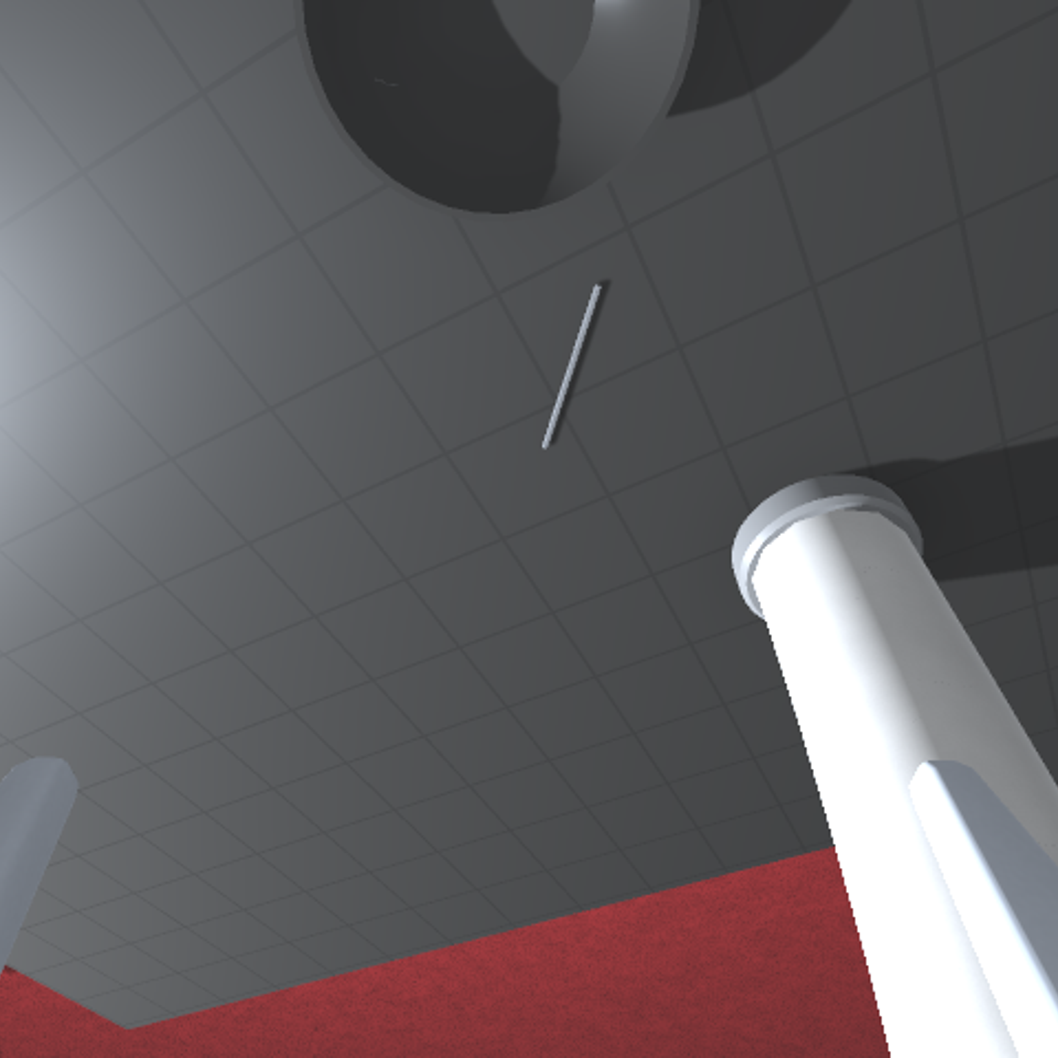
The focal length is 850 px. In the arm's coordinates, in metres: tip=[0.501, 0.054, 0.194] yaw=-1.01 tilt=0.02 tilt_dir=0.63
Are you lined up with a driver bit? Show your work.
Driver bit: at (571, 364)
Where the gripper would land: (496, 159)
Offset right in the picture ≈ 0.034 m
Offset up in the picture ≈ -0.090 m
Picture right, in the arm's axes = (cos(yaw), sin(yaw)) = (cos(-1.01), sin(-1.01)) = (0.532, -0.847)
Picture up, in the arm's axes = (-sin(yaw), cos(yaw)) = (0.847, 0.532)
Move = offset right · picture right + offset up · picture up = 0.034 · (0.532, -0.847) + (-0.090) · (0.847, 0.532) = (-0.058, -0.077) m
New position = tip + move = (0.501, 0.054) + (-0.058, -0.077) = (0.443, -0.023) m
Length of the move = √((-0.058)² + (-0.077)²) = 0.096 m
Lined up (within 0.02 m)? 0.096 ≥ 0.02, so no
